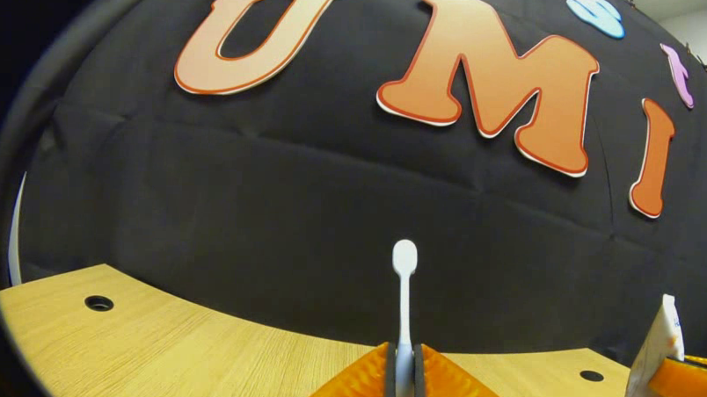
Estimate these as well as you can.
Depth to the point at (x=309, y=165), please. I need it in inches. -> 15.7 inches
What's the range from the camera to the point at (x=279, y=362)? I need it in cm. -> 30.8 centimeters
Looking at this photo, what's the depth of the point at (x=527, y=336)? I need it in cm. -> 40.4 centimeters
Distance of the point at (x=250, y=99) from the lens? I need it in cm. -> 39.9 centimeters
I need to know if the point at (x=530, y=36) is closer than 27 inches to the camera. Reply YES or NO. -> YES
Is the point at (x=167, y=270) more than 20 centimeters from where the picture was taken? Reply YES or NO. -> YES
